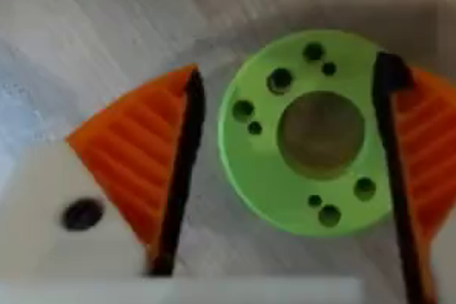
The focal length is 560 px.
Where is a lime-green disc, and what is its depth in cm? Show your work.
Position in the image: (298, 126)
Edge pixels: (293, 34), (309, 236)
Apparent span = sqrt((309 - 293)^2 + (236 - 34)^2) = 203 px
Real span ≈ 8.9 cm
Distance = focal length * real span / apparent span = 560 * 8.9 / 203 = 24.6 cm
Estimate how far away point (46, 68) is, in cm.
27.3
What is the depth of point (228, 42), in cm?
26.9
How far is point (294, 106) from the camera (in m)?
0.262
